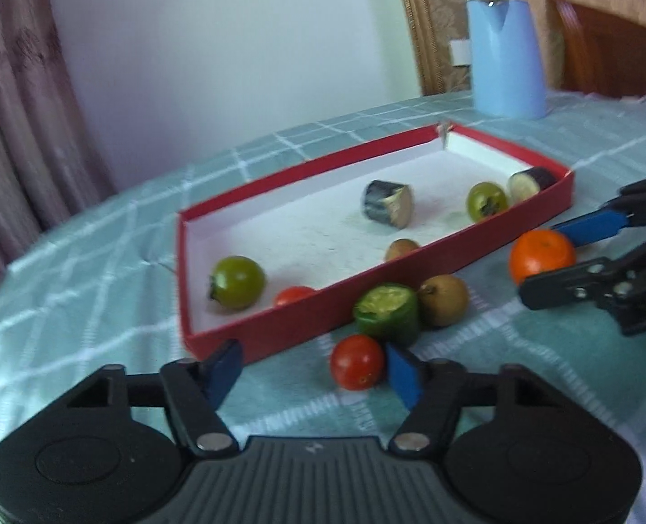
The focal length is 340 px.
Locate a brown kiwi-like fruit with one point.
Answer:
(443, 301)

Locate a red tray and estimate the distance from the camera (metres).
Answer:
(346, 294), 0.175 metres

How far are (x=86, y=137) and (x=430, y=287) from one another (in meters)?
1.38

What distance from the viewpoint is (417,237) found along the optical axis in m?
0.25

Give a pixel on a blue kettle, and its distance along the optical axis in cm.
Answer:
[506, 54], 43.0 cm

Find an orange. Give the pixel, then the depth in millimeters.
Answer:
[542,256], 159 millimeters

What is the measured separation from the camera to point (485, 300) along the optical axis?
0.18 metres

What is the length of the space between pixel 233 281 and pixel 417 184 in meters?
0.21

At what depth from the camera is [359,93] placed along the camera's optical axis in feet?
3.53

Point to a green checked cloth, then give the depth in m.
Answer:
(74,294), 0.291 m

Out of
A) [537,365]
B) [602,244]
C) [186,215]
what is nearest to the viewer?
[537,365]

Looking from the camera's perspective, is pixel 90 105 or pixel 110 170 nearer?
pixel 90 105

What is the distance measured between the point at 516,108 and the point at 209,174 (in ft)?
1.76

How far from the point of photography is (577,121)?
435 millimetres

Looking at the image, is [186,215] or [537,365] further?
[186,215]

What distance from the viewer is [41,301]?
29.7cm

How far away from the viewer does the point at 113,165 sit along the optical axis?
1.12 meters

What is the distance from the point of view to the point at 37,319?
0.876ft

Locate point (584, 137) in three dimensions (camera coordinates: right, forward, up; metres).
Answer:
(0.391, 0.365, 0.185)

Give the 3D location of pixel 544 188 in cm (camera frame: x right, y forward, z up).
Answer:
(17.2, 21.6, 5.7)

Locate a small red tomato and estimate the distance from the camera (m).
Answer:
(294,294), 0.185 m

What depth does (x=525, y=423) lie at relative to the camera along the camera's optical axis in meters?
0.06

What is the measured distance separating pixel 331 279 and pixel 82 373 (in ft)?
0.65
